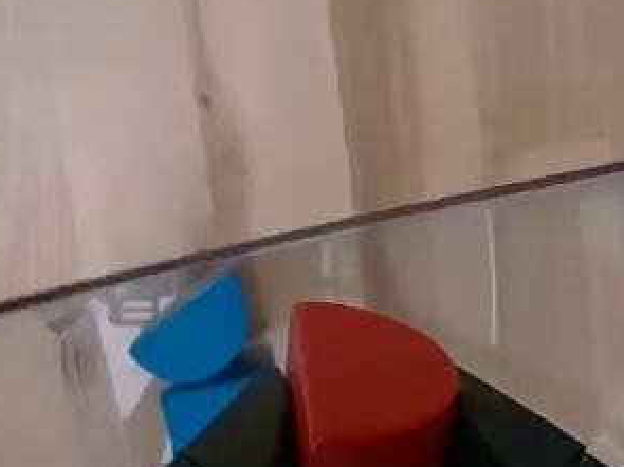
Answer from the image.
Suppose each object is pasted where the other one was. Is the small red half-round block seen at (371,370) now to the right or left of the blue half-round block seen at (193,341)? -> left
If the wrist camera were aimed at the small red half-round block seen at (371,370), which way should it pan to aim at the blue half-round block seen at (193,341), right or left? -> left
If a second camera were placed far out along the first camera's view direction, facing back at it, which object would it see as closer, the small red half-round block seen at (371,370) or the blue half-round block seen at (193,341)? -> the blue half-round block
